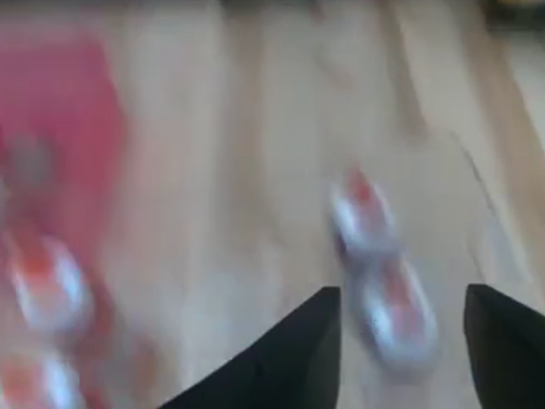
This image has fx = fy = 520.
Prompt: The surface at (391, 105) and the surface at (504, 191): distance? Measure in cm.
Response: 12.4 cm

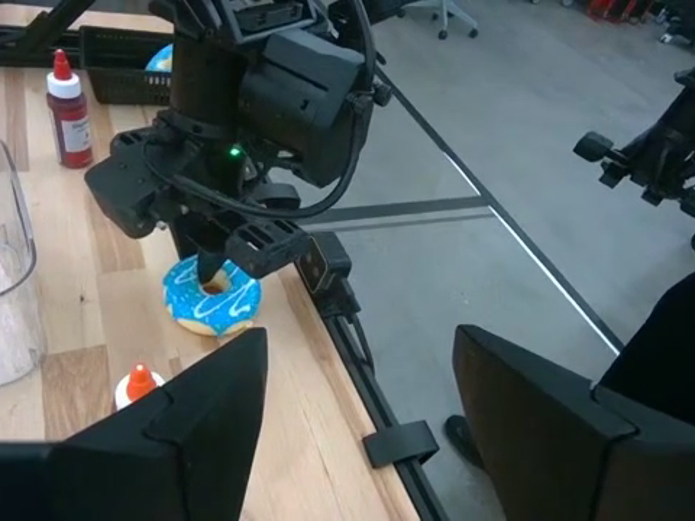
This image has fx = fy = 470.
Prompt: The surface at (451, 136) and the surface at (258, 494): distance? Measure in cm.
Response: 253.0 cm

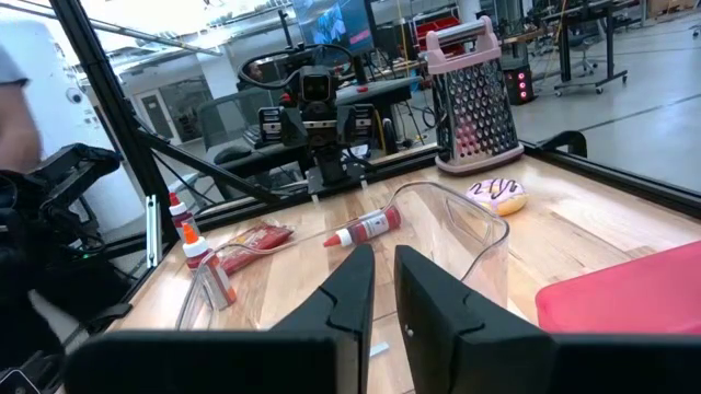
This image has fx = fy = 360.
Prompt: The surface at (441, 227) and the surface at (563, 89): distance? Measure in cm.
Response: 508.5 cm

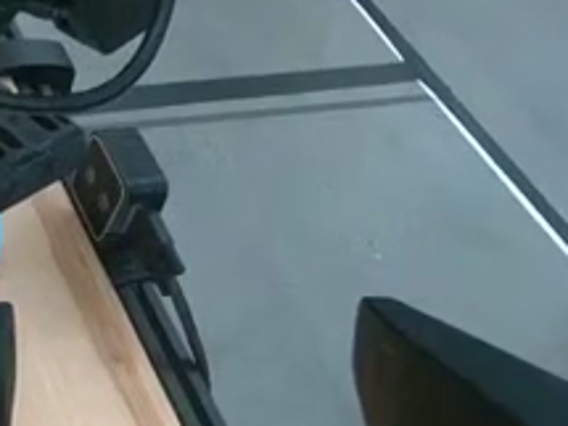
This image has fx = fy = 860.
Prompt: The surface at (323, 33) and the surface at (233, 41): distance? Measure in cm.
Response: 28.5 cm

